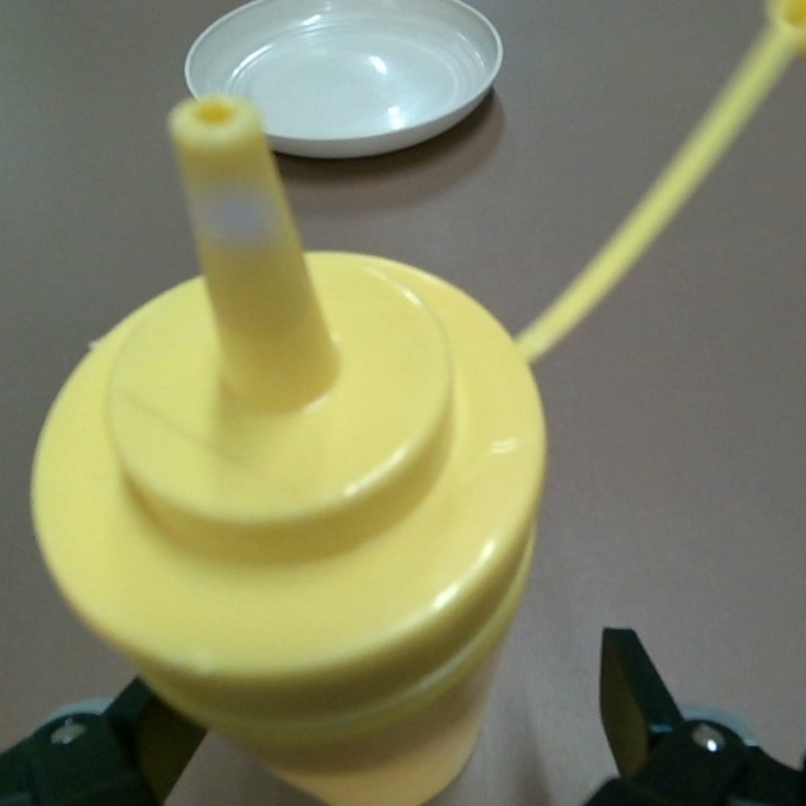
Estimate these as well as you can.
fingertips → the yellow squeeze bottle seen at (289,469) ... 100 millimetres
